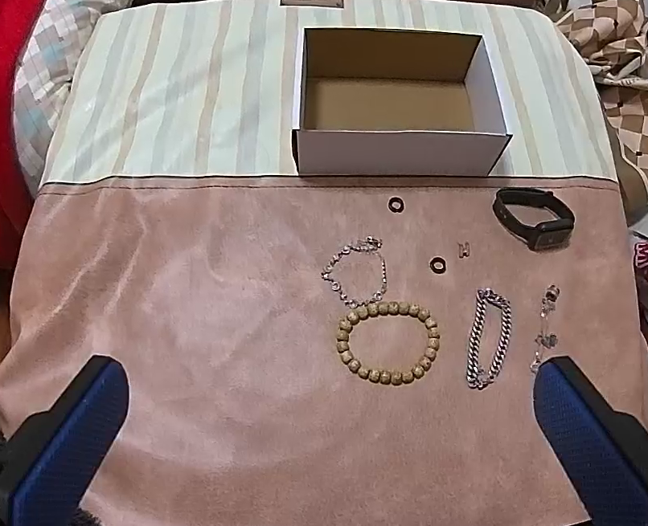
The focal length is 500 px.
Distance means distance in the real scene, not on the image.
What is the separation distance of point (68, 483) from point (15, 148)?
495 mm

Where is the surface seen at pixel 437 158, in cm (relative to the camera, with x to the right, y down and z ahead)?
(9.7, -8.8, 40.5)

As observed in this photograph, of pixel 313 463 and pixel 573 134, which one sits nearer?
pixel 313 463

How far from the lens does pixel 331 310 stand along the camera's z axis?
1.283 ft

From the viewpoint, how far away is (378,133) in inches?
14.53

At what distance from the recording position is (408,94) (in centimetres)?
46.3

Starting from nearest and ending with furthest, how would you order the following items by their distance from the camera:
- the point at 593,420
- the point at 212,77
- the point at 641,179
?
the point at 593,420
the point at 212,77
the point at 641,179

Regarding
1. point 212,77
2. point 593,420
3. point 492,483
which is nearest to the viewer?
point 593,420

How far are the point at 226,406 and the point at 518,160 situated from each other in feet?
1.13

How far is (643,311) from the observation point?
81.0cm

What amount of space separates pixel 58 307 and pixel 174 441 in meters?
0.15

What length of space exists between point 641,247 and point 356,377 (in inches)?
25.38

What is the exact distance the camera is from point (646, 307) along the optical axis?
78.8cm

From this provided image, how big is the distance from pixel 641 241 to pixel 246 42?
72.3cm

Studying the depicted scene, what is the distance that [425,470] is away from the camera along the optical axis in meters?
0.35

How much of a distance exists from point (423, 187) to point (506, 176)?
0.279 feet

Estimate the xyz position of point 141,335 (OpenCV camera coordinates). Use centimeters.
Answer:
(-14.7, 6.1, 37.9)

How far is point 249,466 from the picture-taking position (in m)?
0.35

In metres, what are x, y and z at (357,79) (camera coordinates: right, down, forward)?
(0.033, -0.183, 0.468)

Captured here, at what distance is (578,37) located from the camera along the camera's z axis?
717mm

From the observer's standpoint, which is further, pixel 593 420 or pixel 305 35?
pixel 305 35

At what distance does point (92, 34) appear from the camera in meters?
0.50
